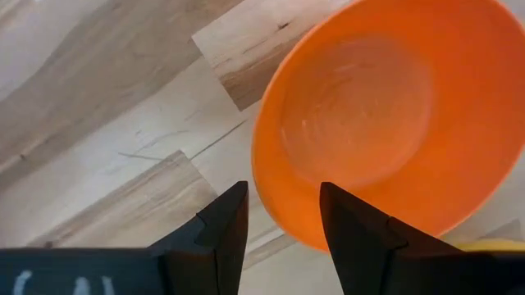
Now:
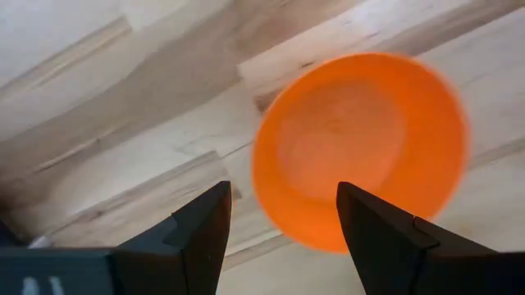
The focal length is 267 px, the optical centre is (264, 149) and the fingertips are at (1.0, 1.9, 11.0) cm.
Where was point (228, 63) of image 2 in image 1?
[179, 34]
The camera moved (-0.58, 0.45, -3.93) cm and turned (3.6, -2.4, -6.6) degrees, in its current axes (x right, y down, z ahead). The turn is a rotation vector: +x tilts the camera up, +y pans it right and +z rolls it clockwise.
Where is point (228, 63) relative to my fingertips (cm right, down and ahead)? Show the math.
Match in image 1: (179, 34)
Lens distortion: small
Without the rotation = (179, 34) rotated by (-3.6, 2.4, 6.6) degrees = (205, 47)
Disparity in x = 205 - 228 = -23 px
Pixels from centre = 205 - 264 = -59 px
Depth = (focal length · move right - pixels from centre · move ahead) / disparity = (267 · (-0.58) - (-59) · (-3.93)) / (-23) = (-154.86 - 231.87) / (-23) = -386.73 / (-23) = 16.8 cm
Right of the camera = (x - centre x) · depth / focal length = (228 - 264) · 16.8 / 267 = -2.3 cm
Down from the camera = (y - centre y) · depth / focal length = (63 - 149) · 16.8 / 267 = -5.4 cm
Offset = (right, down, depth) - fingertips = (-2.3, -5.4, 16.8) - (1.0, 1.9, 11.0) = (-3.3, -7.3, 5.8) cm
If I closed now, would that point be between the fingertips? no
